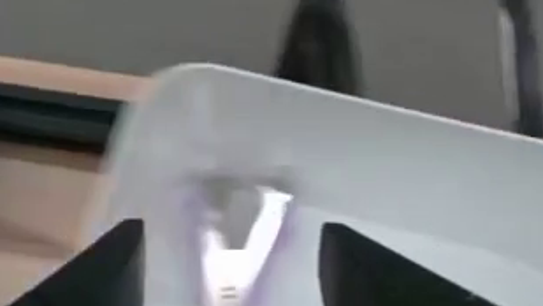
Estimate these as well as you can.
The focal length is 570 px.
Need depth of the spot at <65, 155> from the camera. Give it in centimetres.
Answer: 24.7 cm
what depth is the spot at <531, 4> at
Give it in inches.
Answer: 59.0 in
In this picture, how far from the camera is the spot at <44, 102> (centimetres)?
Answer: 23.8 cm
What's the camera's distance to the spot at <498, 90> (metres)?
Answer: 1.367 m
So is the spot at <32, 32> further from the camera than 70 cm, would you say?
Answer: yes
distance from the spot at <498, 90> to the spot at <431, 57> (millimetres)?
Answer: 161 mm
